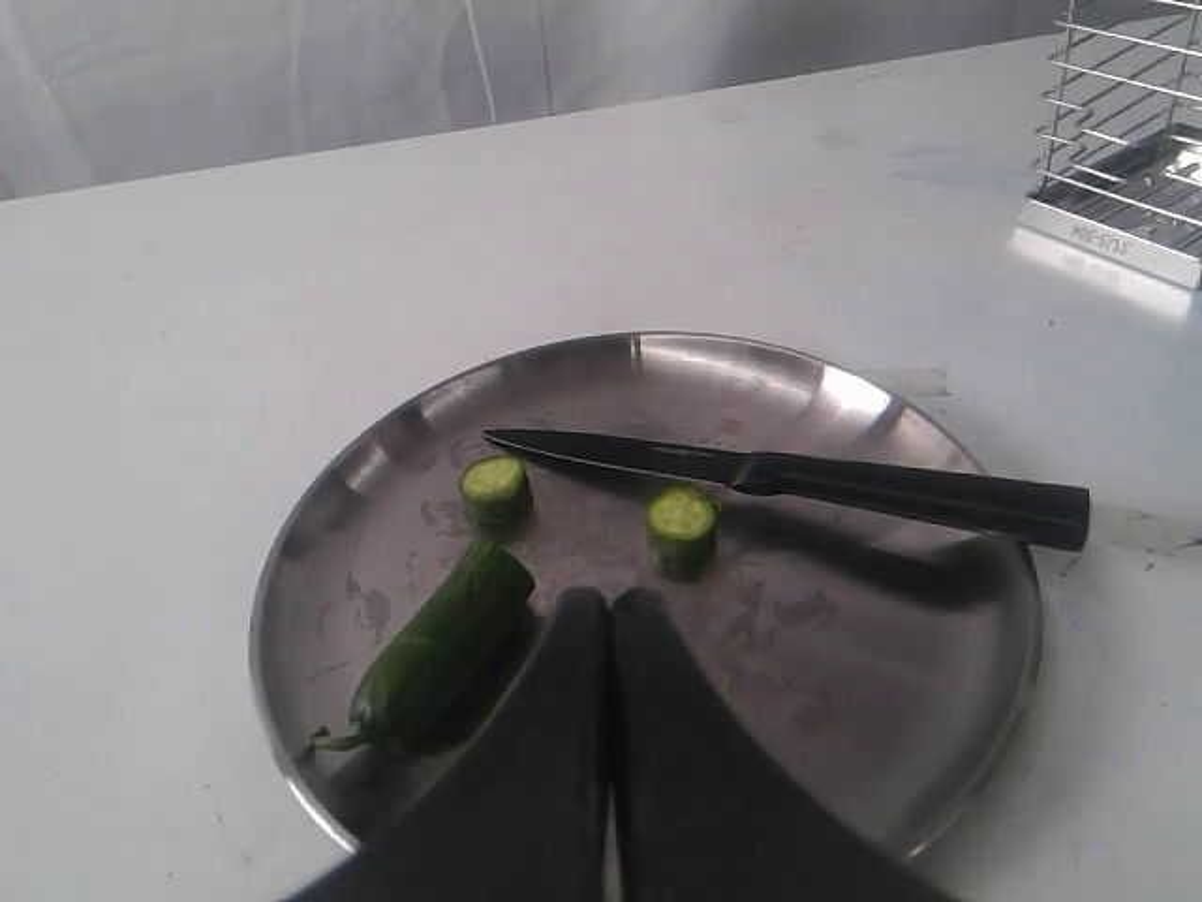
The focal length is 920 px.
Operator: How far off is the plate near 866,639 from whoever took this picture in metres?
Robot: 0.296 m
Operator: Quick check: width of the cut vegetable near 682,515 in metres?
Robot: 0.024 m
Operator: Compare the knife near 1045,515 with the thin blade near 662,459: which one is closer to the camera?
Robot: The knife
